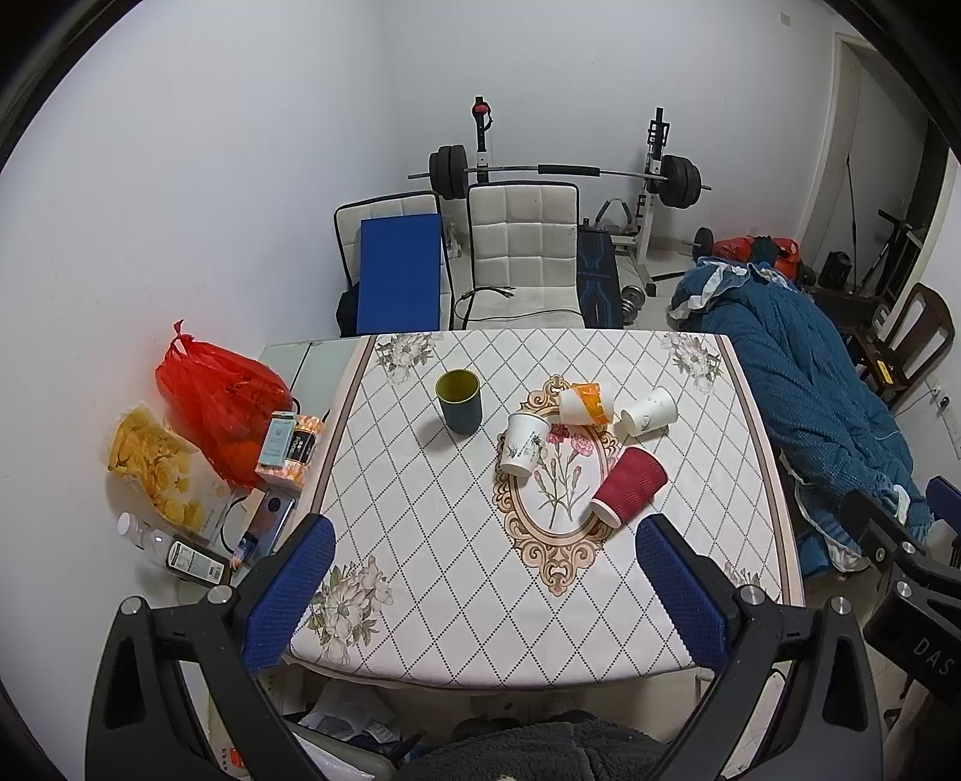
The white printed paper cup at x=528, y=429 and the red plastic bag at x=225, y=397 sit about fifty-four centimetres from each other.
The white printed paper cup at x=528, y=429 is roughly six centimetres across.
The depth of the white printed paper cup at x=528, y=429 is fifty-six centimetres.
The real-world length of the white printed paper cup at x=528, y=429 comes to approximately ten centimetres.
